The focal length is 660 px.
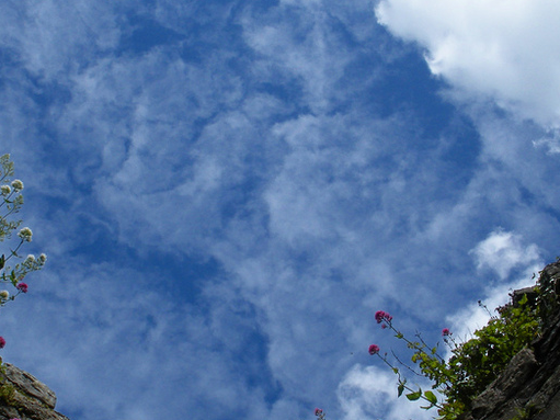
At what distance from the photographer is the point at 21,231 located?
4493 mm

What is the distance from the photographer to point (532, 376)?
16.1ft

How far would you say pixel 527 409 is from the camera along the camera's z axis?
4.70m

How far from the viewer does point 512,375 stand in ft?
16.5

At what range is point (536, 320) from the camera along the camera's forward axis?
5466mm

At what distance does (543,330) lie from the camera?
5199 millimetres

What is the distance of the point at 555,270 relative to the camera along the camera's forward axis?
5.75 metres

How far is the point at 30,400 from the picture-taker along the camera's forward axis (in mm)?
5172
